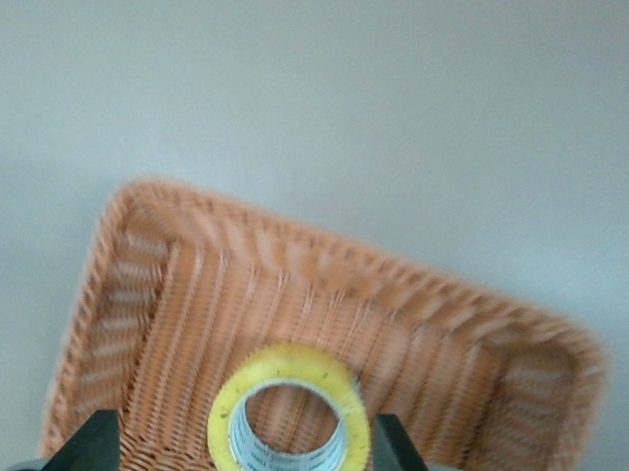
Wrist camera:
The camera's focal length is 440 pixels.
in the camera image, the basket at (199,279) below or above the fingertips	above
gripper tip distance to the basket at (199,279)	20 cm
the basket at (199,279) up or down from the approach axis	up
